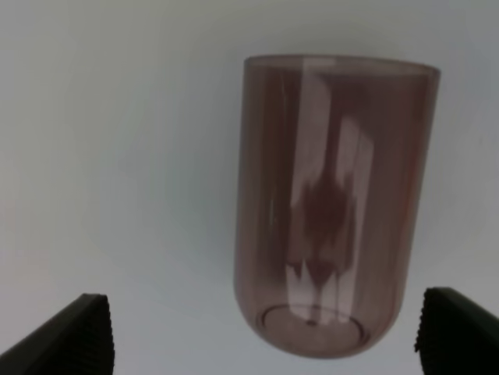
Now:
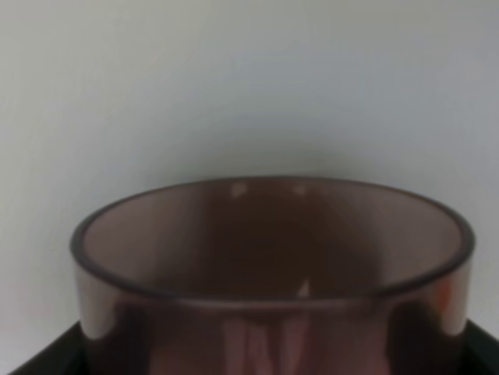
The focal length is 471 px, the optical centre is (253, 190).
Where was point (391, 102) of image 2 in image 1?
[380, 34]
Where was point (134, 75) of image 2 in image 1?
[226, 12]
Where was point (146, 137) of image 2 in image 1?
[231, 51]
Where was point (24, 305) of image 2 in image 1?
[151, 154]
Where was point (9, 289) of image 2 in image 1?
[143, 143]
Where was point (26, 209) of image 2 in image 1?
[158, 93]
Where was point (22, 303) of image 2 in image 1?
[150, 153]
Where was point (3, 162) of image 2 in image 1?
[147, 63]
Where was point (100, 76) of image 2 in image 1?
[207, 12]
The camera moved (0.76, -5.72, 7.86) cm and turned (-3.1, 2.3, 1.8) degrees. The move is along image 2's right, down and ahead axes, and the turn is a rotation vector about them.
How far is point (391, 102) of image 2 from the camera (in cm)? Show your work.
Same point in image 1: (380, 34)
Lens distortion: small
Without the rotation = (380, 34) rotated by (3.1, -2.3, -1.8) degrees = (357, 3)
Parallax in y = 3 - 102 = -99 px
Pixels from centre = 3 - 190 = -187 px
Depth = (focal length * move down - pixels from centre * move ahead) / parallax = (471 * (-5.72) - (-187) * 7.86) / (-99) = (-2694.12 - (-1469.82)) / (-99) = -1224.3 / (-99) = 12.4 cm
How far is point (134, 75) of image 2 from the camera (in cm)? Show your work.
Same point in image 1: (226, 12)
Lens distortion: small
Without the rotation = (226, 12) rotated by (3.1, -2.3, -1.8) degrees = (200, -17)
Parallax in y = -17 - 75 = -92 px
Pixels from centre = -17 - 190 = -207 px
Depth = (focal length * move down - pixels from centre * move ahead) / parallax = (471 * (-5.72) - (-207) * 7.86) / (-92) = (-2694.12 - (-1627.02)) / (-92) = -1067.1 / (-92) = 11.6 cm
